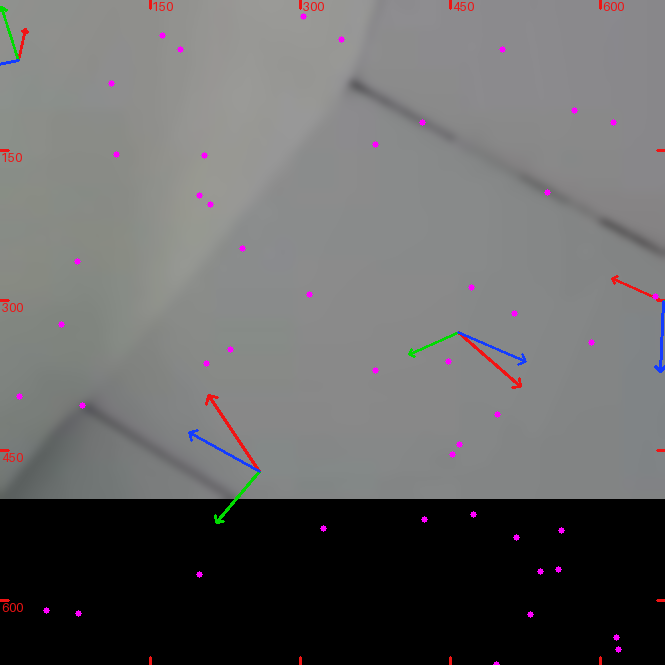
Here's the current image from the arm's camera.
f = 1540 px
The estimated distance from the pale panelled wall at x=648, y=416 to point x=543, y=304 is 0.116 m.
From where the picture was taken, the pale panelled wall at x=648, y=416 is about 1.132 m away.
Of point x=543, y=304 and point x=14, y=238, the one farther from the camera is point x=543, y=304.
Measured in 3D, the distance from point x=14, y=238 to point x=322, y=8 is 0.389 m.
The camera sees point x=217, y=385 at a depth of 1.089 m.
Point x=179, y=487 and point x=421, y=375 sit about 0.202 m from each other.
